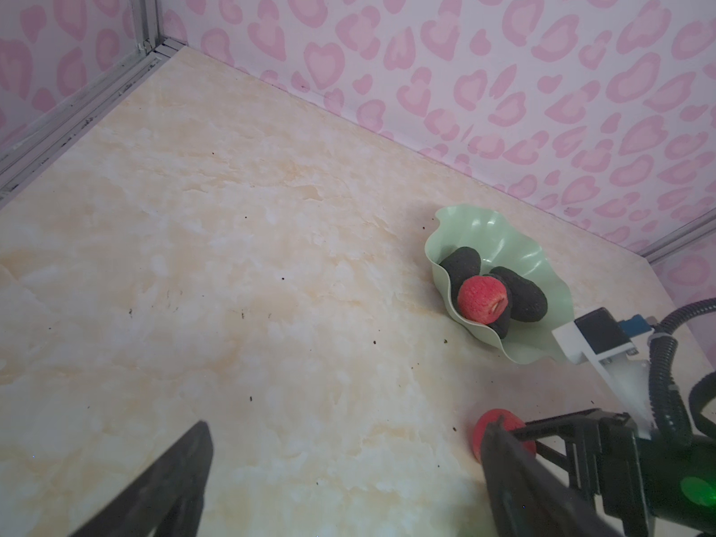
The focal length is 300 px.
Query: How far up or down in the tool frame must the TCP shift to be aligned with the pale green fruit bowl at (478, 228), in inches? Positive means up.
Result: -2.8
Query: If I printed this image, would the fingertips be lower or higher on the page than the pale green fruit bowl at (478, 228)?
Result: lower
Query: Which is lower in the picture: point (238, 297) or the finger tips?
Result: the finger tips
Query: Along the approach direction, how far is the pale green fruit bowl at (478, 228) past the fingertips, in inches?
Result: 14.8
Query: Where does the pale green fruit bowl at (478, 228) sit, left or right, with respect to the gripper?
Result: right
